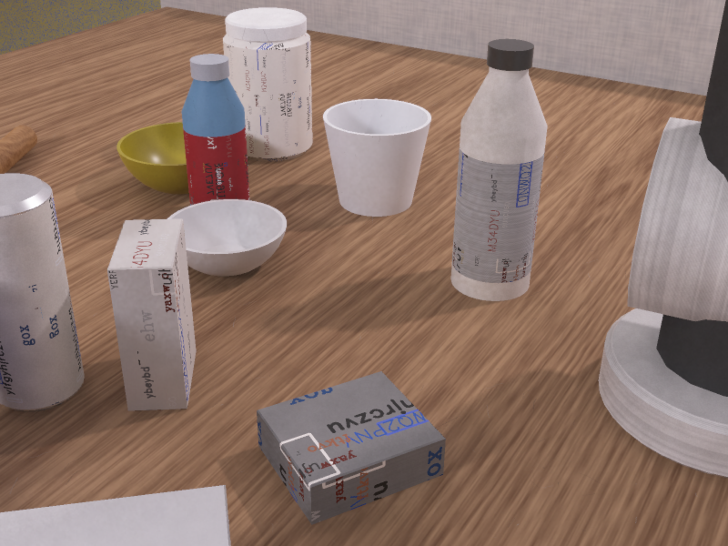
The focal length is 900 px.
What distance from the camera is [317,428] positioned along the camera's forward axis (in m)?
0.483

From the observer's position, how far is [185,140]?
726 mm

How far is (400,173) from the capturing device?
751 millimetres

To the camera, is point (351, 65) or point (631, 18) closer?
point (631, 18)

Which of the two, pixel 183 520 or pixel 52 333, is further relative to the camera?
pixel 52 333

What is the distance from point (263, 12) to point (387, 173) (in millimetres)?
231

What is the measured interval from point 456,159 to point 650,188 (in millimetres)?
433

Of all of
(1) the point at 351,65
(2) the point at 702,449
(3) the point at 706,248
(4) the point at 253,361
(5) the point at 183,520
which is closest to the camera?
(5) the point at 183,520

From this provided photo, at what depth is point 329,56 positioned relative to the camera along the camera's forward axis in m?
1.196

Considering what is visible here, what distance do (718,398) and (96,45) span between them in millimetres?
1000

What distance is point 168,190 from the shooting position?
2.600ft

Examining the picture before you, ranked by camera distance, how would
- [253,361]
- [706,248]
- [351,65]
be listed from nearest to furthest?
[706,248]
[253,361]
[351,65]

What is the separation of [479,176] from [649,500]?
0.240 meters

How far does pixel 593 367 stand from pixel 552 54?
26.06 inches

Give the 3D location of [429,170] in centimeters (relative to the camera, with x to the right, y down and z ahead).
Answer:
(6.3, -9.8, 86.2)

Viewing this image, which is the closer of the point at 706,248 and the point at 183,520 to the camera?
the point at 183,520

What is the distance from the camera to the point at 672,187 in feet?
1.508

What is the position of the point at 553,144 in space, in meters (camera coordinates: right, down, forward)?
(0.195, -0.132, 0.926)

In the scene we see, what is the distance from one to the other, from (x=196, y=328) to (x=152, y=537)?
0.863ft

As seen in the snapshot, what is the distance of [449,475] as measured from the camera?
49.1 centimetres

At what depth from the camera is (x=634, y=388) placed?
50.7 cm

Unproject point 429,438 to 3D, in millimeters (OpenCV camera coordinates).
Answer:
(35, 87, 477)

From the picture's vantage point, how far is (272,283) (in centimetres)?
67.1
